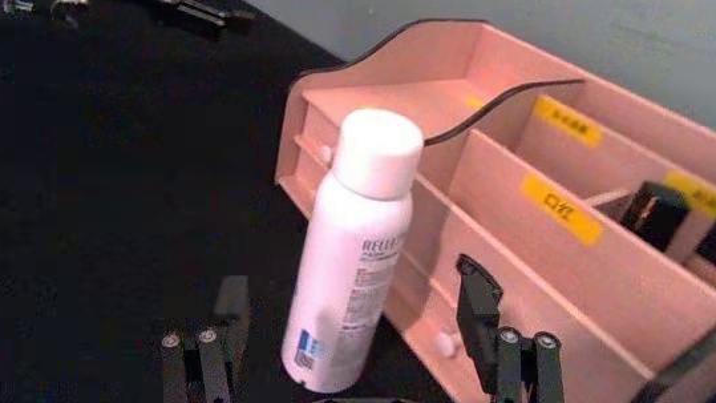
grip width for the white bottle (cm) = 4.2
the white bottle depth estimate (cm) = 22.1
